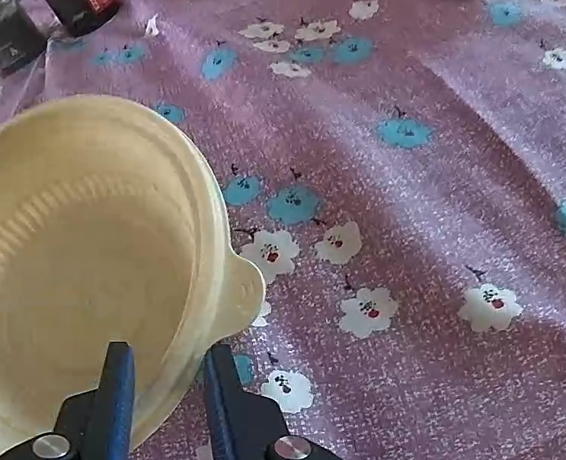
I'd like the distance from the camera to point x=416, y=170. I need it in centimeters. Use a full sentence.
The estimated depth of point x=416, y=170 from the camera is 19.0cm.
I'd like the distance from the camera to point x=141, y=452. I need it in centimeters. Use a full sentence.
The estimated depth of point x=141, y=452 from the camera is 14.8cm.
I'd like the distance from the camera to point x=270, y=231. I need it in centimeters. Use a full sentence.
The estimated depth of point x=270, y=231 from the camera is 19.3cm.
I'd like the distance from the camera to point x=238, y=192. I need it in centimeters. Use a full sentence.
The estimated depth of point x=238, y=192 from the camera is 21.1cm.
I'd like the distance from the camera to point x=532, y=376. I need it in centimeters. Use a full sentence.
The estimated depth of point x=532, y=376 from the camera is 13.1cm.
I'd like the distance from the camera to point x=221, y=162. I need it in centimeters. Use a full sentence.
The estimated depth of point x=221, y=162 from the camera is 22.6cm.
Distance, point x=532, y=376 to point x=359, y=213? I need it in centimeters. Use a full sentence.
Between point x=532, y=376 and point x=359, y=213, the distance is 9.1cm.
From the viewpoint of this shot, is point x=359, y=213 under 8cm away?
no
